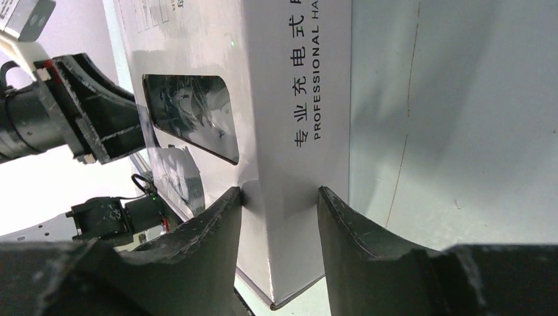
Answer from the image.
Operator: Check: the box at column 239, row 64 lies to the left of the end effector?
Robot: Yep
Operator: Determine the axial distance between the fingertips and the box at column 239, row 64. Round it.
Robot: 2 cm
